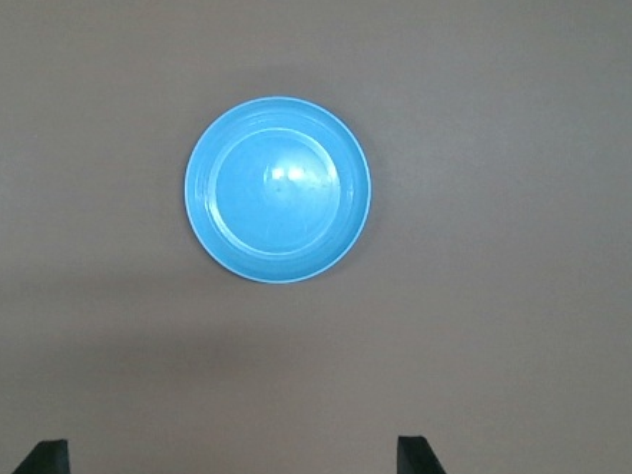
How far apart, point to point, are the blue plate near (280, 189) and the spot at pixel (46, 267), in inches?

11.0in

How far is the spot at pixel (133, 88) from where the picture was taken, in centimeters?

60.0cm

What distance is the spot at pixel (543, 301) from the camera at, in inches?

24.9in

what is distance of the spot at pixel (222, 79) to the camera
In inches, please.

23.8in

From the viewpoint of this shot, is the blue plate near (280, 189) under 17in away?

No

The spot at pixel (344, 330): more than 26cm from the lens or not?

Yes

